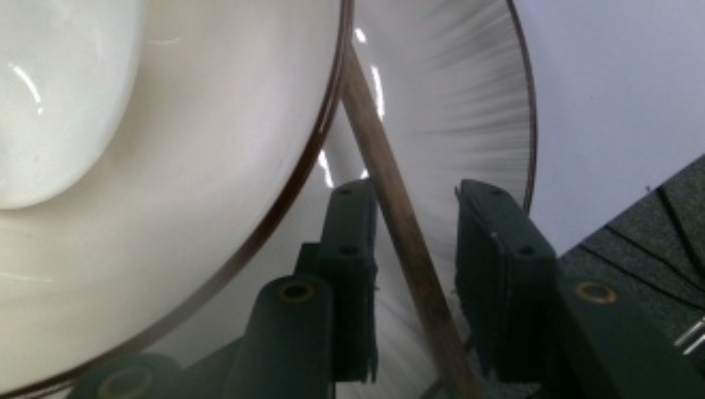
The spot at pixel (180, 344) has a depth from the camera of 108 millimetres.
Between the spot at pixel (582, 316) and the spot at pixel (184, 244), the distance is 89 millimetres.
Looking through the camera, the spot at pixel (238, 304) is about 111 millimetres away.
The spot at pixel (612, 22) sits 148 millimetres from the camera.
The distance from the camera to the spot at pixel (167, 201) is 114 millimetres.
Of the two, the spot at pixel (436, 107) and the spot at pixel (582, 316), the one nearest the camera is the spot at pixel (582, 316).
